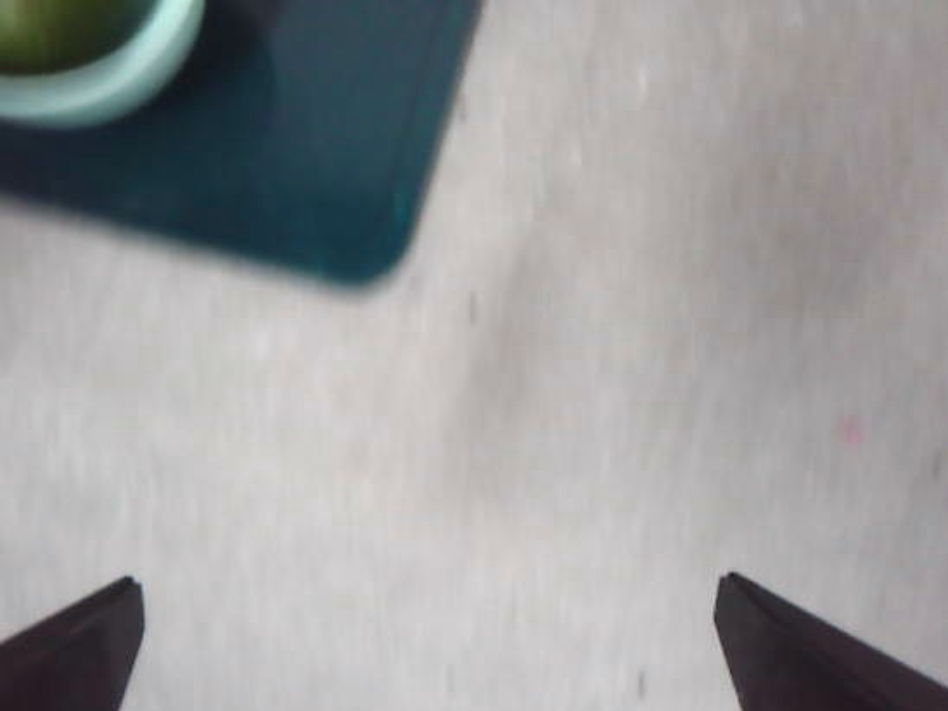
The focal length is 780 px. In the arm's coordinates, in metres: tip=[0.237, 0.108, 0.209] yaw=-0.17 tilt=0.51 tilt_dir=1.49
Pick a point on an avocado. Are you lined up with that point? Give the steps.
Avocado: at (26, 26)
Where the gripper would land: (451, 553)
Gap right in the image ≈ -0.148 m
Gap up in the image ≈ 0.182 m
Image right, in the arm's axes = (cos(yaw), sin(yaw)) = (cos(-0.17), sin(-0.17)) = (0.986, -0.169)
Image up, in the arm's axes = (-sin(yaw), cos(yaw)) = (0.169, 0.986)
Move = gap right * image right + gap up * image up = -0.148 * (0.986, -0.169) + 0.182 * (0.169, 0.986) = (-0.115, 0.204) m
Target = tip + move = (0.237, 0.108) + (-0.115, 0.204) = (0.122, 0.312) m
Length of the move = sqrt((-0.115)^2 + 0.204^2) = 0.234 m
Lined up (within 0.02 m)? 0.234 >= 0.02, so no
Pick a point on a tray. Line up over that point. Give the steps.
Tray: at (296, 158)
Where the gripper would land: (451, 553)
Gap right in the image ≈ -0.064 m
Gap up in the image ≈ 0.158 m
Image right, in the arm's axes = (cos(yaw), sin(yaw)) = (cos(-0.17), sin(-0.17)) = (0.986, -0.169)
Image up, in the arm's axes = (-sin(yaw), cos(yaw)) = (0.169, 0.986)
Move = gap right * image right + gap up * image up = -0.064 * (0.986, -0.169) + 0.158 * (0.169, 0.986) = (-0.036, 0.167) m
Target = tip + move = (0.237, 0.108) + (-0.036, 0.167) = (0.201, 0.275) m
Length of the move = sqrt((-0.036)^2 + 0.167^2) = 0.171 m
Lined up before moving (within 0.02 m)? 0.171 >= 0.02, so no
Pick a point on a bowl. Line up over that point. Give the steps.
Bowl: at (51, 90)
Where the gripper would land: (451, 553)
Gap right in the image ≈ -0.136 m
Gap up in the image ≈ 0.156 m
Image right, in the arm's axes = (cos(yaw), sin(yaw)) = (cos(-0.17), sin(-0.17)) = (0.986, -0.169)
Image up, in the arm's axes = (-sin(yaw), cos(yaw)) = (0.169, 0.986)
Move = gap right * image right + gap up * image up = -0.136 * (0.986, -0.169) + 0.156 * (0.169, 0.986) = (-0.108, 0.177) m
Target = tip + move = (0.237, 0.108) + (-0.108, 0.177) = (0.129, 0.285) m
Length of the move = sqrt((-0.108)^2 + 0.177^2) = 0.207 m
Lined up before moving (within 0.02 m)? 0.207 >= 0.02, so no
